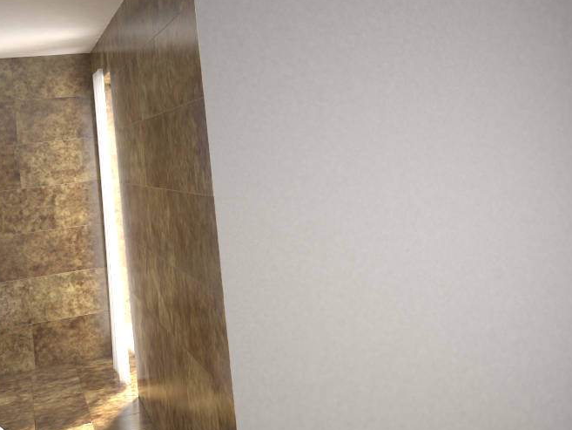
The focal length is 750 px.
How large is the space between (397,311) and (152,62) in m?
1.62

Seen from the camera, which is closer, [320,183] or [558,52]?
[320,183]

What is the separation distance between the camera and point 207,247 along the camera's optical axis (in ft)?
9.51

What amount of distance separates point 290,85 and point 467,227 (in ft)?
3.04

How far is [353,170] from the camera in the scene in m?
2.90

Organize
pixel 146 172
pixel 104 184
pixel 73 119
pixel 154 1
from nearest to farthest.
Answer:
pixel 154 1
pixel 146 172
pixel 104 184
pixel 73 119

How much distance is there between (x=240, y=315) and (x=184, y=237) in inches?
25.2

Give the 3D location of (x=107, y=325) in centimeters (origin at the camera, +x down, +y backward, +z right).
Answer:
(89, -642, -147)

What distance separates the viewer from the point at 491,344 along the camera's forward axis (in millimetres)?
3138

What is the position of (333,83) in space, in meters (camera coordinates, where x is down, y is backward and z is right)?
(-0.50, -2.85, 0.18)

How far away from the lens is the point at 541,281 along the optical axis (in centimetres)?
321

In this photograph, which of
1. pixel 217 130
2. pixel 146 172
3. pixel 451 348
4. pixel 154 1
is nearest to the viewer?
pixel 217 130

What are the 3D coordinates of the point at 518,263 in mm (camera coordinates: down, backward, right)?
(189, -3166, 945)

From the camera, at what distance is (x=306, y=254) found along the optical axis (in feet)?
9.35

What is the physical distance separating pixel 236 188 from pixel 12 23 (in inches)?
103

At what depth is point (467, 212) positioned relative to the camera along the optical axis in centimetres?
307

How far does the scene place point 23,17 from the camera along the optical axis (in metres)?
4.38

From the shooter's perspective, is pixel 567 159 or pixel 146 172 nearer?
pixel 567 159

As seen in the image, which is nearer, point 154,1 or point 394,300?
point 394,300

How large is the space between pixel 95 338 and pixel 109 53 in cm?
251

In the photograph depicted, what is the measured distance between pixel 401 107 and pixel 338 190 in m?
0.42

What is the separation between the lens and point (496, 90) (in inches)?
122

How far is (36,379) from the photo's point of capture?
19.5 feet
